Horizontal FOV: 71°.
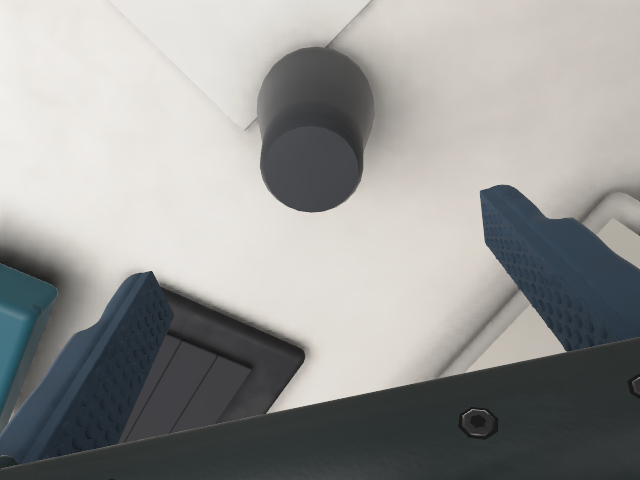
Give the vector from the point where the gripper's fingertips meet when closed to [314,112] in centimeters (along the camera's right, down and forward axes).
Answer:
(-0.2, -7.1, 8.0)

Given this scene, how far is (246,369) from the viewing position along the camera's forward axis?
1.369 feet

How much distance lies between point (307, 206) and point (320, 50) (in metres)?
0.12

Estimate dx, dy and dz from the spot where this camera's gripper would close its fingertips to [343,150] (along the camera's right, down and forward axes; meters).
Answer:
(0.013, -0.052, 0.079)

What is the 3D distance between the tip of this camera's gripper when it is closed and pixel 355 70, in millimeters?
188

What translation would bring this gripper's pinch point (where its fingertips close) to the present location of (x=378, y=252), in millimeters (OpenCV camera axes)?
(52, 5, 240)

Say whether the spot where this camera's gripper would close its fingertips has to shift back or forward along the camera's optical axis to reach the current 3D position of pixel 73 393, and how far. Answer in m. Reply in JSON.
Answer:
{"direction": "back", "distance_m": 0.049}

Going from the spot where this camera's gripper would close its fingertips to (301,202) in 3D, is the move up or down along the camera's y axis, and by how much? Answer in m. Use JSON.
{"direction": "up", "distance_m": 0.026}

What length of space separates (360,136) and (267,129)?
5.2 cm

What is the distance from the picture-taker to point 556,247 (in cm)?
10.4

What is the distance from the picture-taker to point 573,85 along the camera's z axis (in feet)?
1.09

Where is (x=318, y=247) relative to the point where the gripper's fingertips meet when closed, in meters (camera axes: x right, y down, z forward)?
(0.000, 0.001, 0.236)

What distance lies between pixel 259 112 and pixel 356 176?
0.314 ft

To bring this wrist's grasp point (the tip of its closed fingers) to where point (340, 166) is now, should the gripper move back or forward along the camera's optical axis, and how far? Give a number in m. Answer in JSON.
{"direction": "forward", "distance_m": 0.084}

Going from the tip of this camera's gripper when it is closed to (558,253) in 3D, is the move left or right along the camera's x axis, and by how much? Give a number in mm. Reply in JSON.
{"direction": "right", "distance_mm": 56}

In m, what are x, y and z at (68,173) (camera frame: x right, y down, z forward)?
(-0.198, -0.052, 0.354)

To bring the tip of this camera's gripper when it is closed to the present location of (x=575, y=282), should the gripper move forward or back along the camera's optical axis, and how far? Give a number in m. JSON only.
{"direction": "back", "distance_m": 0.059}

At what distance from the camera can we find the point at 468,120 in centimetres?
34.2

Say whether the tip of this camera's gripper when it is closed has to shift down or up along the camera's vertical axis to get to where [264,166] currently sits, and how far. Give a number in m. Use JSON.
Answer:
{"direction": "up", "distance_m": 0.044}

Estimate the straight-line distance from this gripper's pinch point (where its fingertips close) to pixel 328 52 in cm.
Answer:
19.3
